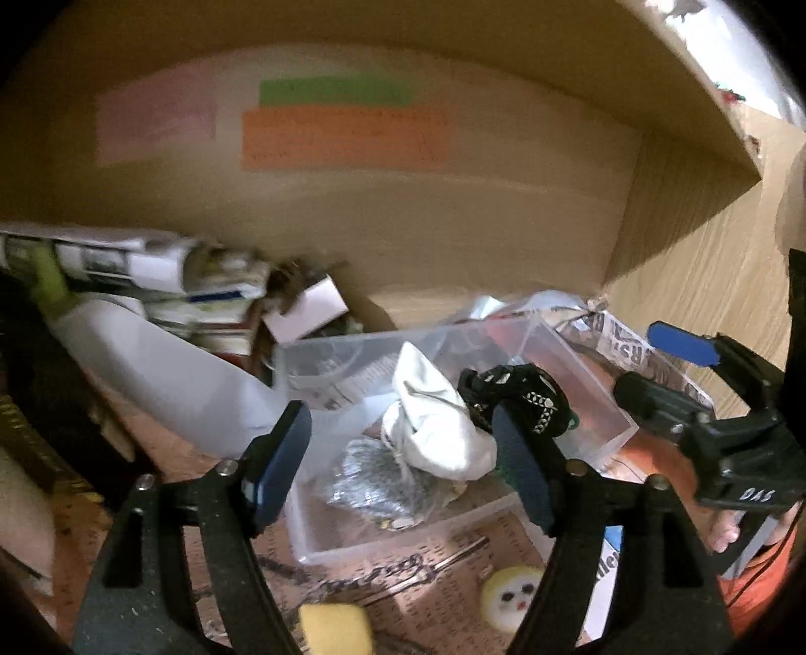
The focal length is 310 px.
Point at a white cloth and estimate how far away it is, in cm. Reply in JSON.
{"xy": [433, 429], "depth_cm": 17.4}
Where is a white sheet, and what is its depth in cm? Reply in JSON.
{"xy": [166, 368], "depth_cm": 17.1}
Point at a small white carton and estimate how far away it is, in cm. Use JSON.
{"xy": [308, 308], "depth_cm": 26.2}
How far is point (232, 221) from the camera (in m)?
0.262
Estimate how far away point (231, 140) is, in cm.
21.6
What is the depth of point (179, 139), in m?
0.194
